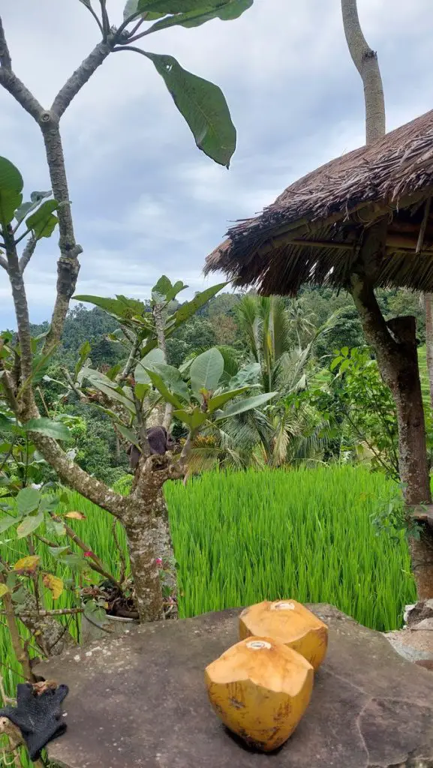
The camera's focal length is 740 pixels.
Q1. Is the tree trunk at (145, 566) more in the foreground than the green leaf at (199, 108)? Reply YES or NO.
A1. NO

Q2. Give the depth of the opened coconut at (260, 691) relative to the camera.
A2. 1.19 metres

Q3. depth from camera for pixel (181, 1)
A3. 1.21 metres

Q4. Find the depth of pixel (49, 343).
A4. 1.44 metres

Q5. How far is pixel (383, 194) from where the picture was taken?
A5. 2.01 metres

